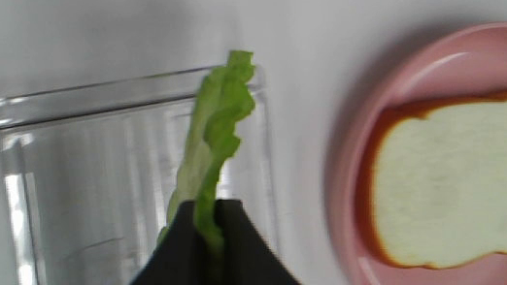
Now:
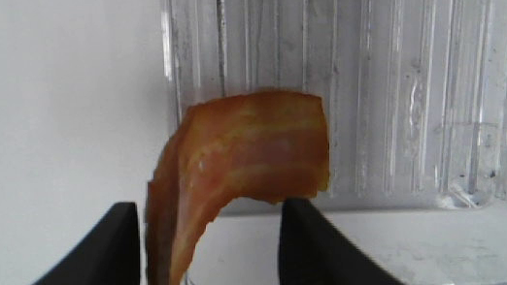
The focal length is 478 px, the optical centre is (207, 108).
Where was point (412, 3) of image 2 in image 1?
hidden
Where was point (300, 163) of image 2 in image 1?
out of view
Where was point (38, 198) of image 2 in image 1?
out of view
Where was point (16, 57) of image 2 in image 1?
out of view
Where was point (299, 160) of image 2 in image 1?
out of view
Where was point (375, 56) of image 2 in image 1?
out of view
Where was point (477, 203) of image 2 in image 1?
out of view
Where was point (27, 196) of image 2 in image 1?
out of view
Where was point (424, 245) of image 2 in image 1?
out of view
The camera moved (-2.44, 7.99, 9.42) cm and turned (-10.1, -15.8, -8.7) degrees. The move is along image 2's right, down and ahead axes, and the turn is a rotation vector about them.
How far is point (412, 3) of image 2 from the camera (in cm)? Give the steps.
Match in image 1: hidden, so can't triangulate
Depth ≈ 18.0 cm
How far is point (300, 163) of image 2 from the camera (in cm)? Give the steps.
Match in image 1: out of view, so can't triangulate
Depth ≈ 18.9 cm
